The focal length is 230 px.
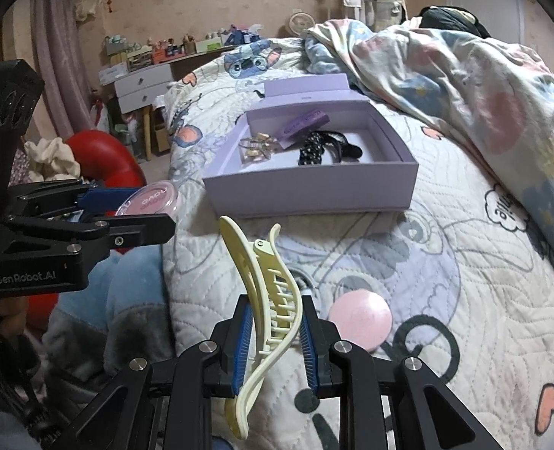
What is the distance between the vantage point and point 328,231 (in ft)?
0.78

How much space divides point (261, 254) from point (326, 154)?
258 millimetres

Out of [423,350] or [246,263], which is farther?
[423,350]

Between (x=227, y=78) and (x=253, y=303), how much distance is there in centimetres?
85.6

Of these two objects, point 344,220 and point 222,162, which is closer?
point 344,220

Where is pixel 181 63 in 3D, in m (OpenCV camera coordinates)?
(-0.637, -1.106, 1.214)

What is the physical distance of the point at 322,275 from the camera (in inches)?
8.11

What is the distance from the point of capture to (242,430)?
6.5cm

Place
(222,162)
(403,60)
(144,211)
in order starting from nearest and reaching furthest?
1. (144,211)
2. (222,162)
3. (403,60)

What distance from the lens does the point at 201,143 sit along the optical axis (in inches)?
15.74

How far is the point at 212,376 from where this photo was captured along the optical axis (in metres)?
0.06

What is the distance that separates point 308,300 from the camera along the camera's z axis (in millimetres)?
107

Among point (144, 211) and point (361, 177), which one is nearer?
point (144, 211)

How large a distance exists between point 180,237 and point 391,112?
49.9 centimetres

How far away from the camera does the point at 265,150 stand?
0.34 metres

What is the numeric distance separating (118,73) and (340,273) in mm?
1784

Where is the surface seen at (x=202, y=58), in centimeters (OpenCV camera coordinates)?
(-50.3, -115.3, 124.9)

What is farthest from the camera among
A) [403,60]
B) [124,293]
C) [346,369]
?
[403,60]

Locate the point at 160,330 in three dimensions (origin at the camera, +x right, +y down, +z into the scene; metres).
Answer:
(-0.122, 0.109, 0.205)

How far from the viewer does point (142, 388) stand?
1.96 inches

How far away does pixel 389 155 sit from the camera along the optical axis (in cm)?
27.7

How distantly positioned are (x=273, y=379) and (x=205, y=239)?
0.523 feet

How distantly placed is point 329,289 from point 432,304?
0.330 feet
